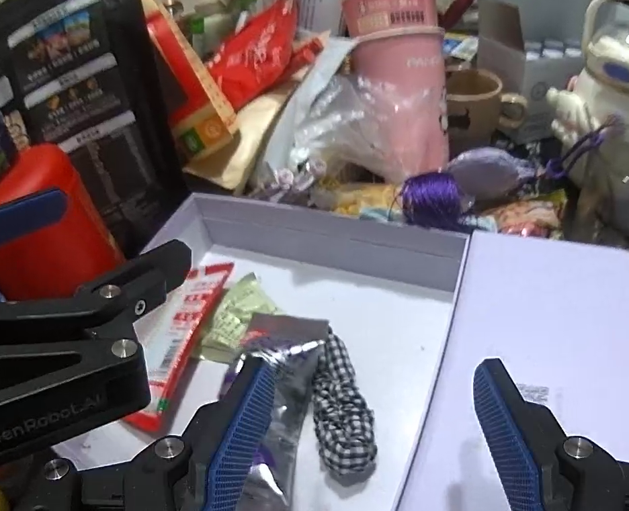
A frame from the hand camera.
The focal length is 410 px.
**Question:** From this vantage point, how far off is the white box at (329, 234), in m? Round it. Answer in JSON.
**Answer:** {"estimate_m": 0.29}

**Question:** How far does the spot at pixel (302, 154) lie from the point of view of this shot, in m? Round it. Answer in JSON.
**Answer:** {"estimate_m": 0.30}

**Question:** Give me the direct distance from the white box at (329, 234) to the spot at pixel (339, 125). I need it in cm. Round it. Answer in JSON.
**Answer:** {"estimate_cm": 8}

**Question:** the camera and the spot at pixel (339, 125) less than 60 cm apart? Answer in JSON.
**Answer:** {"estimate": true}

